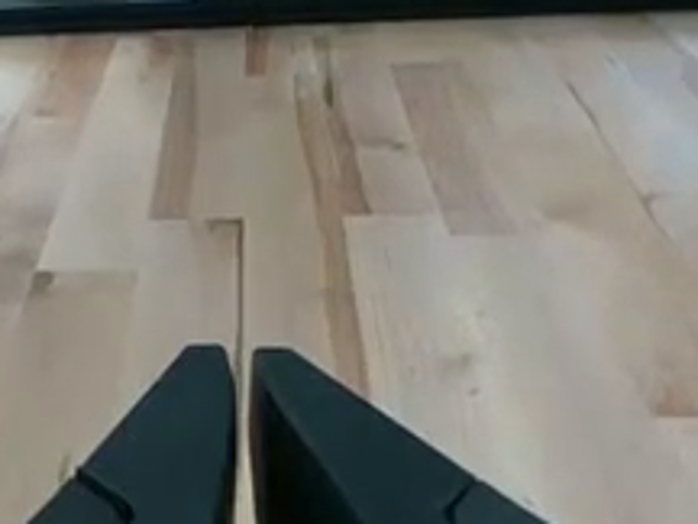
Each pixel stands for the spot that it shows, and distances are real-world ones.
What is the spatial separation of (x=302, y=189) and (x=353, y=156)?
0.04 metres

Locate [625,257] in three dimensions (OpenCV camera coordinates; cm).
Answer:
(9.8, -0.3, 41.0)

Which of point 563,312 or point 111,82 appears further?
point 111,82

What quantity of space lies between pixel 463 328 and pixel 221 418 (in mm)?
286

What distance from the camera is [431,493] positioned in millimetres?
75

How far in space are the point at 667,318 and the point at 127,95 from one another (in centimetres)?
27.9

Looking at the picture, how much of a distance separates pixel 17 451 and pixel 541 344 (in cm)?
17.3

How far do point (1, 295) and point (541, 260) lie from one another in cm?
19.9

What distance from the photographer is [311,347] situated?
35.5 centimetres

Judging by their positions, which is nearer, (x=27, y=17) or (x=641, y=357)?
(x=641, y=357)

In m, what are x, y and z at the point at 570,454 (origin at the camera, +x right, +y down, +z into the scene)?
(0.061, 0.055, 0.322)

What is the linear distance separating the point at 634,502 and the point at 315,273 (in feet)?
0.45

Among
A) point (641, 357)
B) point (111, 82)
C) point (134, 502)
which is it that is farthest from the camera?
point (111, 82)

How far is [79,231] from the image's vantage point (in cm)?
40.7

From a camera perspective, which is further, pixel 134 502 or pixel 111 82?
pixel 111 82

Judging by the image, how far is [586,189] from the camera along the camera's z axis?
0.45 m

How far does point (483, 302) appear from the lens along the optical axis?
0.38m

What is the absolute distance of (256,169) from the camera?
1.497 ft

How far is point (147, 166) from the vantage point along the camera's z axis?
17.95 inches

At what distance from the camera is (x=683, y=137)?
0.50 metres

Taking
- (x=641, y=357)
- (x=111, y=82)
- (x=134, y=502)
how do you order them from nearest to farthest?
(x=134, y=502) → (x=641, y=357) → (x=111, y=82)

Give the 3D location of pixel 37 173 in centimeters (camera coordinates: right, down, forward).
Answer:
(-13.9, -3.9, 44.9)

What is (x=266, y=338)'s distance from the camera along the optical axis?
0.36 m
